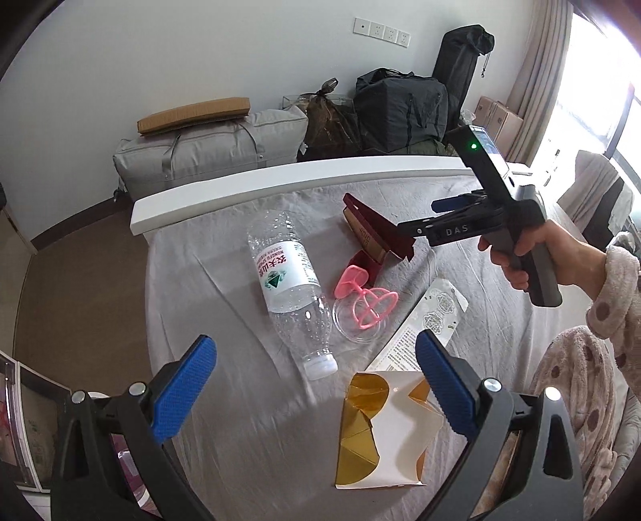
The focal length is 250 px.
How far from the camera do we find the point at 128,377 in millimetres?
553

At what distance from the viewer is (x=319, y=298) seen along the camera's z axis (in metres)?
0.256

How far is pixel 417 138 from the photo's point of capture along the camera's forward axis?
1024mm

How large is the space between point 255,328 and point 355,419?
0.493ft

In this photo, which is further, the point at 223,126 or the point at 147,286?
the point at 223,126

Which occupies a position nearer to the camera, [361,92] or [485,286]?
[485,286]

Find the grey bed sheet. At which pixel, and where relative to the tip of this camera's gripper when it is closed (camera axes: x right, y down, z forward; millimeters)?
[224,280], offset (-119, -19, 174)

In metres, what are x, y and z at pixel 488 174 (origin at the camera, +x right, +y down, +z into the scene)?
(0.156, -0.085, 0.173)

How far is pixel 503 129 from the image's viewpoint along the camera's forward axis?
1181 mm

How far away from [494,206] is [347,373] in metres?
0.231

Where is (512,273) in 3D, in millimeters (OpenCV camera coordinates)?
(214, 6, 207)

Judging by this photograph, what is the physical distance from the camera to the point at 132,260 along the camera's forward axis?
800mm

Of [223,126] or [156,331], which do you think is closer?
[156,331]

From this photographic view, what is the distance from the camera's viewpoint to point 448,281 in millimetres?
339

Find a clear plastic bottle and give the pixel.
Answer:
(287, 287)

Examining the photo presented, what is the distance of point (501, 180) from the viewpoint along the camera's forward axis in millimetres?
164

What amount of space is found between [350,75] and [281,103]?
14.37 inches

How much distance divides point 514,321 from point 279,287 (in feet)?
1.280

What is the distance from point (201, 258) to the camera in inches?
12.50
